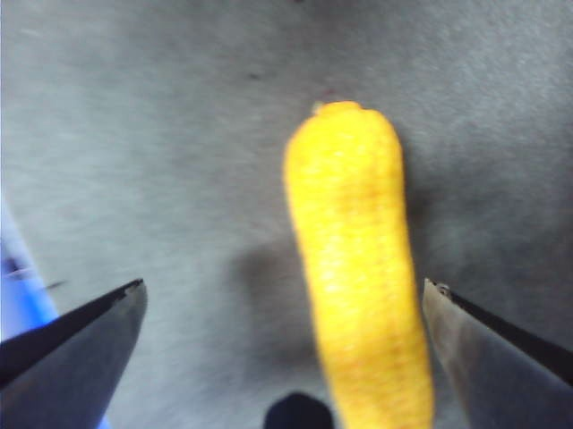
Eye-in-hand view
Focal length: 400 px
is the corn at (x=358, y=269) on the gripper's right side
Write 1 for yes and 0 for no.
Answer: 1
